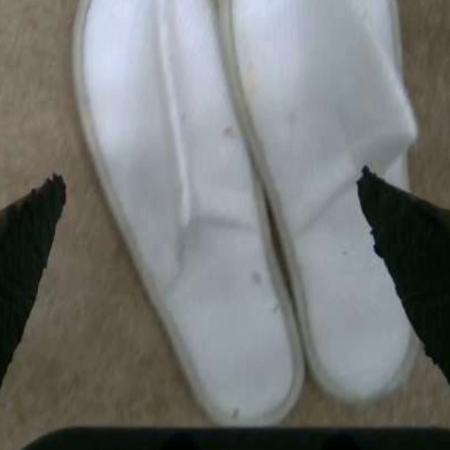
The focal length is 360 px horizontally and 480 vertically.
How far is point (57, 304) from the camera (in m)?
0.270
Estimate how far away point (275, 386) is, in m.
0.255
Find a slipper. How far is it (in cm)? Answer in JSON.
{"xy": [167, 144], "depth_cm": 21.4}
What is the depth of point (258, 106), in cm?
22.6
